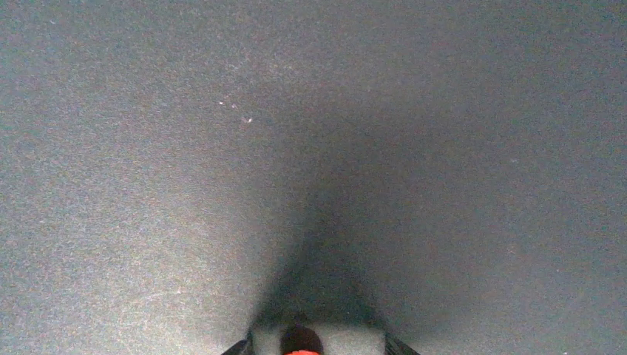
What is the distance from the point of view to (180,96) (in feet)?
0.33

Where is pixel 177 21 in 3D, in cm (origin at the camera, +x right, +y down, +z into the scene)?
(-4.1, -4.8, 9.7)

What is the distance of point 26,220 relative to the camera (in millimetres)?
105

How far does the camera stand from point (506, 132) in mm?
101

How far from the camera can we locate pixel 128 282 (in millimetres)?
107

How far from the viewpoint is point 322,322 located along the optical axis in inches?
4.27

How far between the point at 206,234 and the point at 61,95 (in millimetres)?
63

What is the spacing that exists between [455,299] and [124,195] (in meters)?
0.12

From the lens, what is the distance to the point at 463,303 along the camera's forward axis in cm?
10.8

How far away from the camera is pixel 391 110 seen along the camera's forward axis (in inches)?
3.96

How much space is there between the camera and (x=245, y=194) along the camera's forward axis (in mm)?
104

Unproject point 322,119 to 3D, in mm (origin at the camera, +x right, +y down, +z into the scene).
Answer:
(4, -19, 101)

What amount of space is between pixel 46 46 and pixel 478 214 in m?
0.15

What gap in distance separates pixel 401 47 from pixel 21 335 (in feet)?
0.52

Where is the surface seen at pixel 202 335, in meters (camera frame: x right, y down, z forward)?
(-0.037, 0.054, 0.109)

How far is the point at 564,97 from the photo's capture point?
100mm

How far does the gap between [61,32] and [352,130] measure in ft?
0.31

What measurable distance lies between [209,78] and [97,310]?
8.8 centimetres
